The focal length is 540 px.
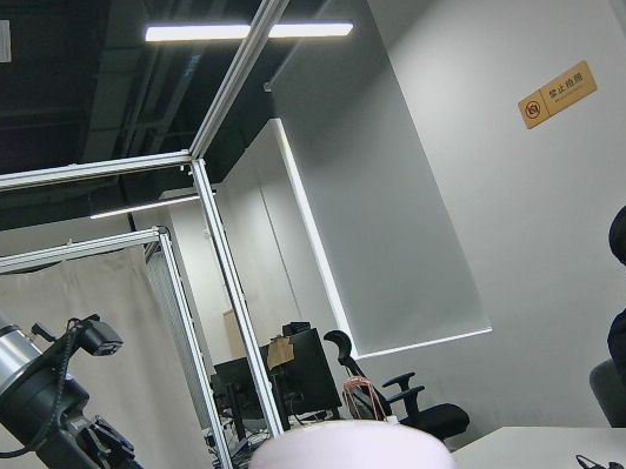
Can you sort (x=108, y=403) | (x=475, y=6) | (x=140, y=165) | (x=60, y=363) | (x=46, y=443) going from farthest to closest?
1. (x=475, y=6)
2. (x=108, y=403)
3. (x=140, y=165)
4. (x=60, y=363)
5. (x=46, y=443)

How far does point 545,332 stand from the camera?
9.728ft

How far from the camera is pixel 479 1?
2982mm

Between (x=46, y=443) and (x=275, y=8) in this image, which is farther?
(x=275, y=8)

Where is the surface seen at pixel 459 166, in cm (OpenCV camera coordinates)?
(88.5, -41.2, 330.6)

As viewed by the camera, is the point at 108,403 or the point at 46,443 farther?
the point at 108,403

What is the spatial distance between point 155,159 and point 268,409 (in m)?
0.724

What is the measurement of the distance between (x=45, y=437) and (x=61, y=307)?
5.068 ft

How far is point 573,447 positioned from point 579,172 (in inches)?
67.13

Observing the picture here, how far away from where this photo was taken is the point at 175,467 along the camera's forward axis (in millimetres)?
1833

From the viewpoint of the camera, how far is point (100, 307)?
190.0cm

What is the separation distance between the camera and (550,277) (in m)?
2.882

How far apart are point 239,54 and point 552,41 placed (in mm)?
2042

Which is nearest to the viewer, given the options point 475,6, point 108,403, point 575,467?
point 575,467

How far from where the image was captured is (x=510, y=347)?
3.193 m

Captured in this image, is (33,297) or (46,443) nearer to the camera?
(46,443)

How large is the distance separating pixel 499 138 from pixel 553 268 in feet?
2.510

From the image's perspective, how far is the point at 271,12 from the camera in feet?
3.520

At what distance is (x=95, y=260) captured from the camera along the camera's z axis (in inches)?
76.40

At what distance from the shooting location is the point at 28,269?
6.167 feet

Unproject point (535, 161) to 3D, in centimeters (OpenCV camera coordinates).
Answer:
(115.9, -37.9, 284.8)

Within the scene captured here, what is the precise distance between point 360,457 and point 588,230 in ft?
9.379

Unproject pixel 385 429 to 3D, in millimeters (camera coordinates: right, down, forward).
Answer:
(17, 46, 128)
